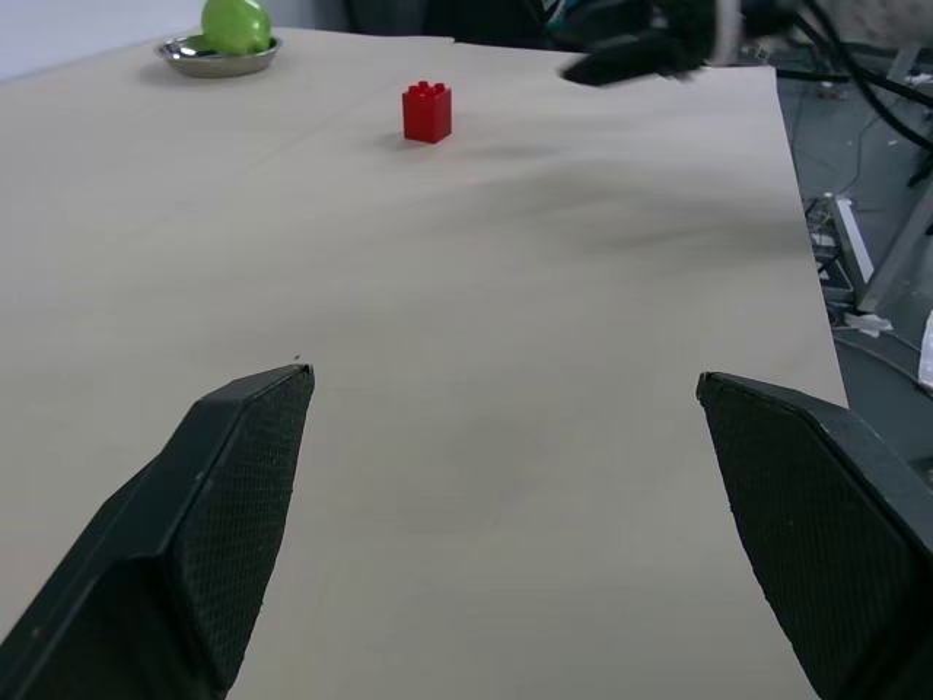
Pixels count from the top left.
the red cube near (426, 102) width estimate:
40mm.
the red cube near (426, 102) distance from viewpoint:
479mm.
